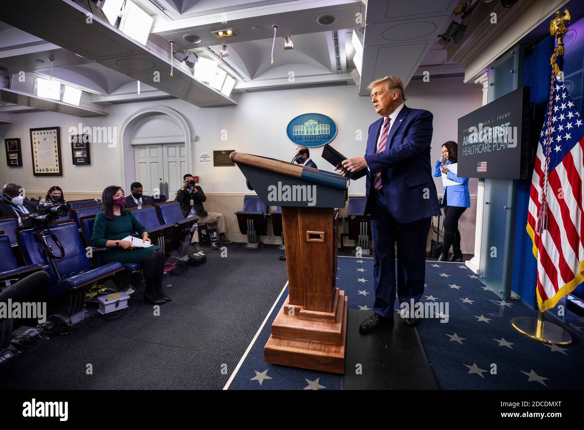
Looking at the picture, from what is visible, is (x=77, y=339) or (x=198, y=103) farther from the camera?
(x=198, y=103)

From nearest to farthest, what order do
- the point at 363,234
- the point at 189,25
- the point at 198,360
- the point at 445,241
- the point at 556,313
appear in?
the point at 198,360, the point at 556,313, the point at 189,25, the point at 445,241, the point at 363,234

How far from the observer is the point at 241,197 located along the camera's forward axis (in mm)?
6176

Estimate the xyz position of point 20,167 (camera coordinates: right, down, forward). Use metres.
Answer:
(-7.80, -1.38, 7.90)

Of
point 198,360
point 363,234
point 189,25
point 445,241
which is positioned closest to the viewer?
point 198,360

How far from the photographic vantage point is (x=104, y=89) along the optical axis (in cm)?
639

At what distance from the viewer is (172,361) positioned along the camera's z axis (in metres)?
1.94

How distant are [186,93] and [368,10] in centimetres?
384

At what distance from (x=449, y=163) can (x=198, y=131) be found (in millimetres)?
5124

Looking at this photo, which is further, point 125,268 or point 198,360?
point 125,268

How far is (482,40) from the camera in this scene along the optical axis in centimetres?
305

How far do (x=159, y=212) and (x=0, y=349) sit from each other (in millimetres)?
2487

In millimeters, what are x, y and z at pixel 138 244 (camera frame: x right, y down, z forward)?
(-1636, 313, 2920)

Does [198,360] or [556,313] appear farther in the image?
[556,313]

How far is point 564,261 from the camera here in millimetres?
2006

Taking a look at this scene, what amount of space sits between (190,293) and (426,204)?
269 centimetres

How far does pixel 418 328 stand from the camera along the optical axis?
7.20ft

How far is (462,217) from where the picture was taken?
5094 millimetres

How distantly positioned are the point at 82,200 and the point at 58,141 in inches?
141

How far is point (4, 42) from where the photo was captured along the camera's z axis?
404cm

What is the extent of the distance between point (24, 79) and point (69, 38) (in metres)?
3.32

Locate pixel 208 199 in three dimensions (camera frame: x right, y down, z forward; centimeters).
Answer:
(-193, -37, 638)

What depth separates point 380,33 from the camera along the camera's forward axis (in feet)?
9.82
